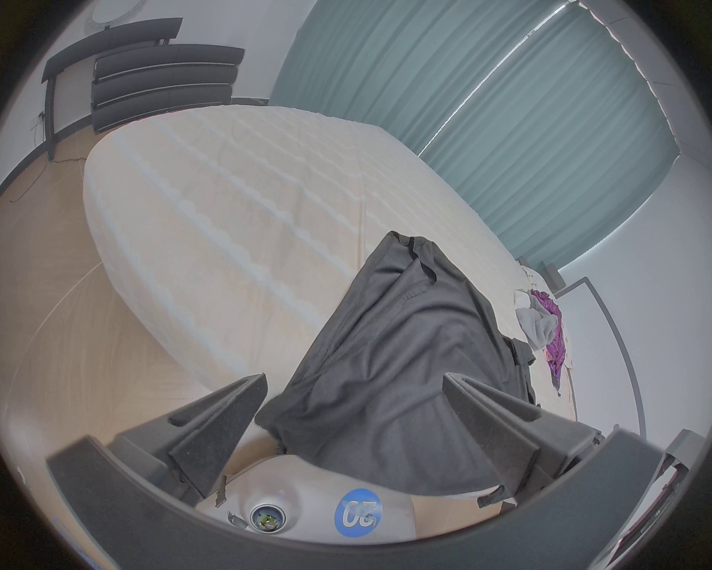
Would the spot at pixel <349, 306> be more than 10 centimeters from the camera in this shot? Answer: yes
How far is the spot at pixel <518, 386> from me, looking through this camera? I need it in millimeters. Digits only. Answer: 317
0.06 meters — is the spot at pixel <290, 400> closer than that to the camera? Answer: no
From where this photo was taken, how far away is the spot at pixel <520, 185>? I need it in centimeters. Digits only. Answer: 111.9
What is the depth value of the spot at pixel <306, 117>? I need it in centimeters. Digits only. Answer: 47.0
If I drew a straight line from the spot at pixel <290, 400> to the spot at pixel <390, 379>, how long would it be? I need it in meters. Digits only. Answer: 0.091
